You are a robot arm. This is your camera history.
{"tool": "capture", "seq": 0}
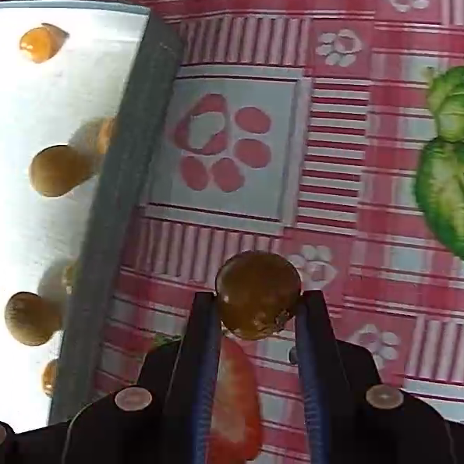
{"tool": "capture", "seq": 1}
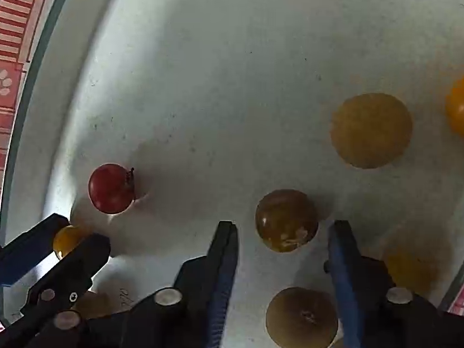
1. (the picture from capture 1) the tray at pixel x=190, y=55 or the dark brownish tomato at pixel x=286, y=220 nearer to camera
The dark brownish tomato.
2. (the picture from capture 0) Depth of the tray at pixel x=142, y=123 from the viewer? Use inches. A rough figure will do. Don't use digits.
Eight inches.
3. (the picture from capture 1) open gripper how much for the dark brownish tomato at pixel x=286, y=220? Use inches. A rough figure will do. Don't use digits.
One inch.
